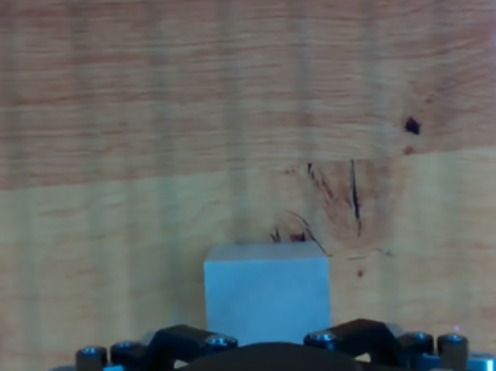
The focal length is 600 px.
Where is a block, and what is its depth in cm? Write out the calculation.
Position in the image: (267, 295)
Opposite edges: (205, 296), (328, 291)
Apparent size = sqrt((328 - 205)**2 + (296 - 291)**2) = 123 px
Physical size ~ 5.7 cm
Depth = focal length * physical size / apparent size = 600 * 5.7 / 123 = 27.8 cm
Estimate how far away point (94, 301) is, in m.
0.332
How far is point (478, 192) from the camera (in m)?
0.339
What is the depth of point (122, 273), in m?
0.333
